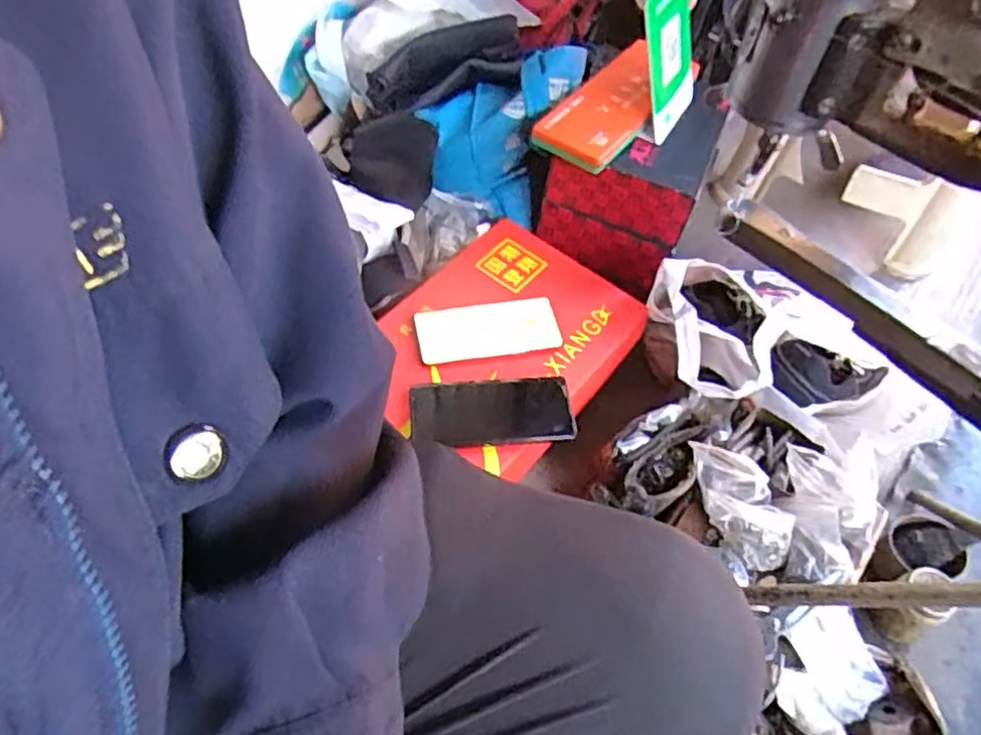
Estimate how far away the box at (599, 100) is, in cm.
83.4
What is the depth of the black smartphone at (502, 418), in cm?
72.8
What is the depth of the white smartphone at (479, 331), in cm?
78.7
